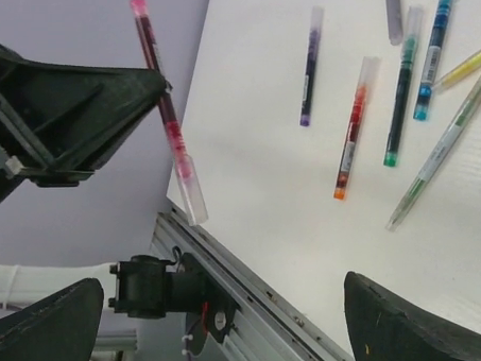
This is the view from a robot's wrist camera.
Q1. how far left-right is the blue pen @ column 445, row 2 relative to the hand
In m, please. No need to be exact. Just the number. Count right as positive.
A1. +0.18

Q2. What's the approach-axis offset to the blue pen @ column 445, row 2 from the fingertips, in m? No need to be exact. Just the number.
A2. 0.27

